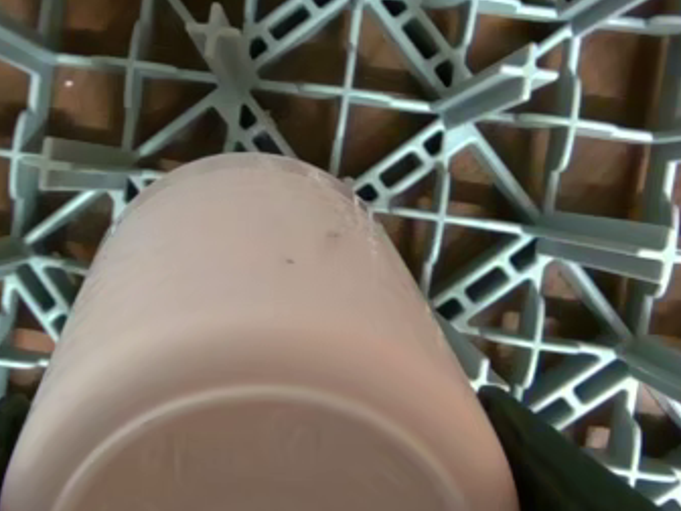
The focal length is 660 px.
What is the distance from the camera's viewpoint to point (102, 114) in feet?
0.780

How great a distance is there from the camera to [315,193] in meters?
0.114

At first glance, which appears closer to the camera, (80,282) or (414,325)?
(414,325)

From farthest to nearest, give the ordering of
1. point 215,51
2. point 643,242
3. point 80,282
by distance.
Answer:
point 80,282, point 643,242, point 215,51

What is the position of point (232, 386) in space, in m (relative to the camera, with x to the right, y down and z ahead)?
(-0.011, 0.013, 0.066)

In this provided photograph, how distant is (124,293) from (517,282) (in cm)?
18.3

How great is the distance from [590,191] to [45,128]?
0.203 meters

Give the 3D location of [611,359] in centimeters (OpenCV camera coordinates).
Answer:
(9.0, 3.5, 24.5)

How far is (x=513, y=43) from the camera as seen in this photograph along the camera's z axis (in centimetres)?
24.1

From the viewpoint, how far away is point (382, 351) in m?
0.072

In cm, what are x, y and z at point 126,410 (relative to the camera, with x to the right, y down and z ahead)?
(-2.1, 1.6, 6.4)

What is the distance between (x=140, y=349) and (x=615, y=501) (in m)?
0.049

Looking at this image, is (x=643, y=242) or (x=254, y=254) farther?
(x=643, y=242)

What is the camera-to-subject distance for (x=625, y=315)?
0.250 meters

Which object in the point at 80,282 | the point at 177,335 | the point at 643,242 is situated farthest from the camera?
the point at 80,282

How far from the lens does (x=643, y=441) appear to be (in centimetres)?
26.2

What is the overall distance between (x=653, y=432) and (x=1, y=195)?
257mm

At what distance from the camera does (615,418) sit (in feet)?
0.817

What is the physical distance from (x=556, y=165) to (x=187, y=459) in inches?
8.03

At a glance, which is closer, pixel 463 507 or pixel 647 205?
pixel 463 507

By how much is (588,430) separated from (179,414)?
220 mm

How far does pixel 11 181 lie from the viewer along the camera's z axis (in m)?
0.222

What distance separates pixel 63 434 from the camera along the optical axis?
2.56 inches
